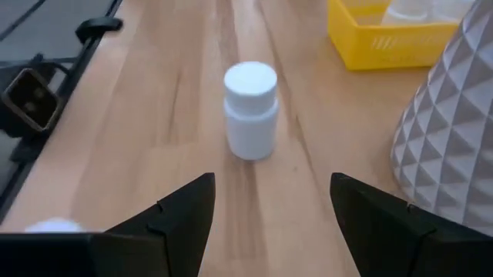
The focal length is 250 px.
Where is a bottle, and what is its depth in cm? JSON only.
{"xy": [250, 77], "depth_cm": 17.0}
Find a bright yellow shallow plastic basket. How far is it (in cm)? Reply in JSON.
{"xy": [375, 46], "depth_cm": 25.5}
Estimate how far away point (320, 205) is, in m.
0.184
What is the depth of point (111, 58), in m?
0.312
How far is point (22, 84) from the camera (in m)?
0.206
